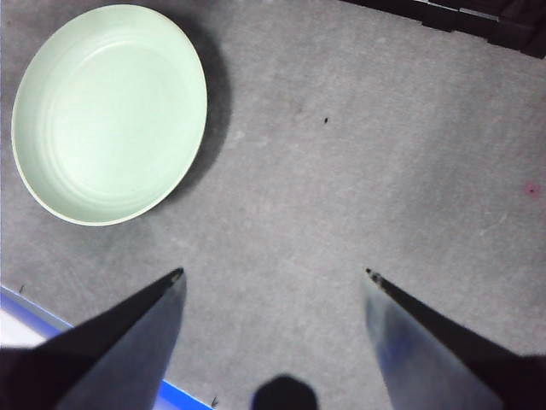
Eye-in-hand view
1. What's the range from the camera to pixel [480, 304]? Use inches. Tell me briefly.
Pixel [480, 304] sits 10.9 in from the camera.
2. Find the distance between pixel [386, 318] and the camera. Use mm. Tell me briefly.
In camera coordinates, pixel [386, 318] has a depth of 110 mm.
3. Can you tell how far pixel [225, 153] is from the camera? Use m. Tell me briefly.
The camera sees pixel [225, 153] at a depth of 0.337 m.
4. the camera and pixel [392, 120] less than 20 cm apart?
No
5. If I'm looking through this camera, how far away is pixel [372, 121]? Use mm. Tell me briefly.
The depth of pixel [372, 121] is 308 mm.
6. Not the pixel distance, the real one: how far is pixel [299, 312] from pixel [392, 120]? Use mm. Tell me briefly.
distance from pixel [299, 312] to pixel [392, 120] is roughly 169 mm
